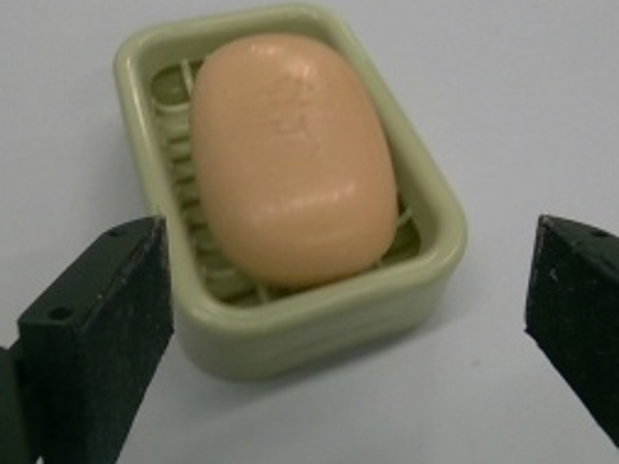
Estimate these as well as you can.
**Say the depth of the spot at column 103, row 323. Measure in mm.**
Somewhere near 71 millimetres.

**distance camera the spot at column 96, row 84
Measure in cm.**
I'd say 21.0 centimetres.

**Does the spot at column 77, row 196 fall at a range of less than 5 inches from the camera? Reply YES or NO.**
NO

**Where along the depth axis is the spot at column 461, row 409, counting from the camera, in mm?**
Its depth is about 153 millimetres.

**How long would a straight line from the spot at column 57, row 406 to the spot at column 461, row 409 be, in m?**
That's roughly 0.118 metres.

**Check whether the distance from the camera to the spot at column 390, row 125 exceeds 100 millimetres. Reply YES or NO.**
YES

